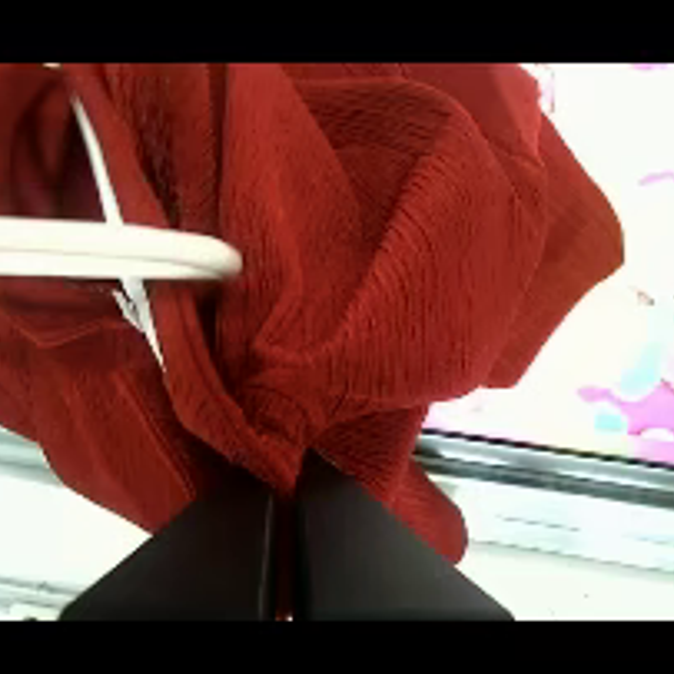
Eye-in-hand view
In the real scene, the spot at pixel 503,493 and the spot at pixel 68,556 are separated by 28.8 cm, point to point.
In the real scene, the spot at pixel 473,556 and the spot at pixel 476,569 are separated by 0.9 cm, point to point.
In the real scene, the spot at pixel 562,542 and the spot at pixel 602,532 are separated by 2.3 cm, point to point.
The range from the camera to the spot at pixel 602,532 is 44.5 cm.
The spot at pixel 68,556 lies at roughly 49.5 cm from the camera.
The distance between the camera and the spot at pixel 522,559 comes out to 45.5 cm.
